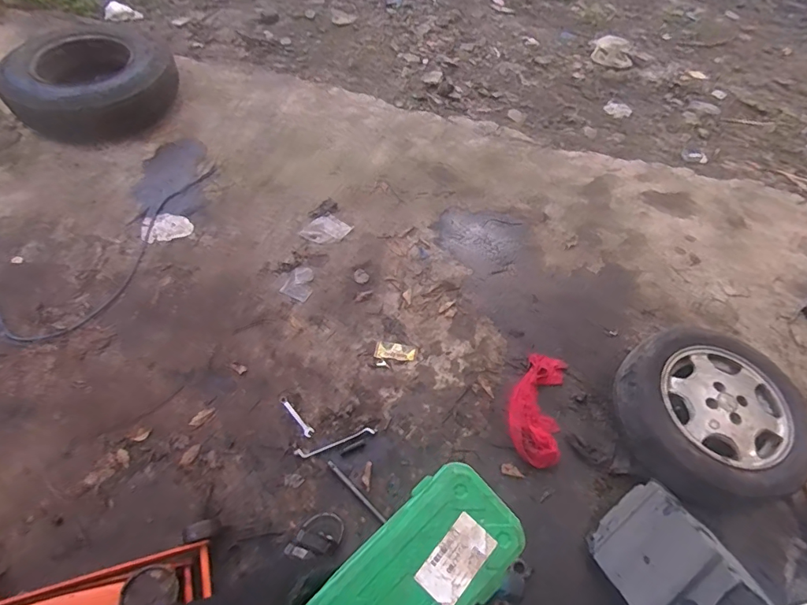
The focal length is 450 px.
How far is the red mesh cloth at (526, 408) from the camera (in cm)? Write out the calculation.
Opposite edges: (540, 354), (532, 466)
Real size across the view ≈ 37.4 cm
Apparent size = √((540 - 532)² + (466 - 354)²) = 112 px
Depth = focal length · real size / apparent size = 450 · 37.4 / 112 = 150.3 cm
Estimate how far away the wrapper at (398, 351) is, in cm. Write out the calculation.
Opposite edges: (374, 349), (416, 354)
Real size across the view ≈ 14.8 cm
Apparent size = √((416 - 374)² + (354 - 349)²) = 42 px
Depth = focal length · real size / apparent size = 450 · 14.8 / 42 = 158.6 cm
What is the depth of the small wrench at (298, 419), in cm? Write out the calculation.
Opposite edges: (281, 401), (311, 436)
Real size across the view ≈ 14.6 cm
Apparent size = √((311 - 281)² + (436 - 401)²) = 46 px
Depth = focal length · real size / apparent size = 450 · 14.6 / 46 = 142.8 cm
